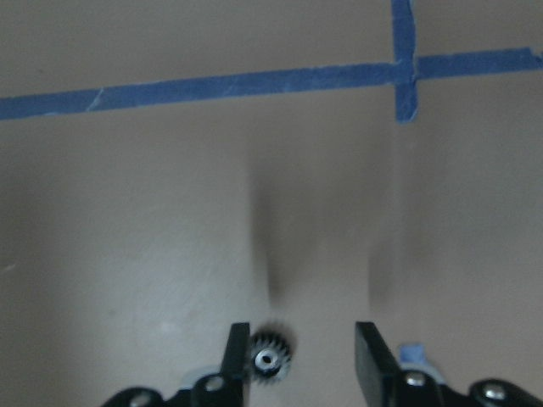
In the gripper's own frame, what's the up/down move from the current aim to the bearing gear seen at (270, 360)? A rough figure will do.
=> 2 cm down
Tell me if the bearing gear seen at (270, 360) is further right than the fingers.
(A) No
(B) Yes
=> (A) No
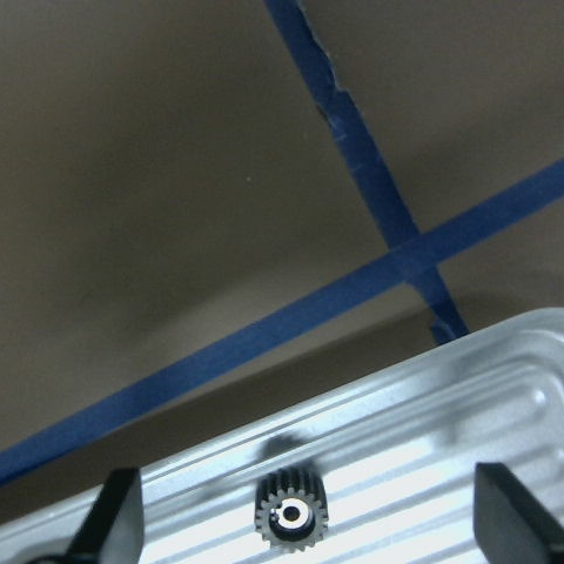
In the gripper's own frame, what's the up/down move from the current aim to the ribbed metal tray seen at (525, 389)?
(A) 3 cm up
(B) 3 cm down
=> (A) 3 cm up
Tell me if the ribbed metal tray seen at (525, 389) is further right than the fingers.
(A) No
(B) Yes
=> (B) Yes
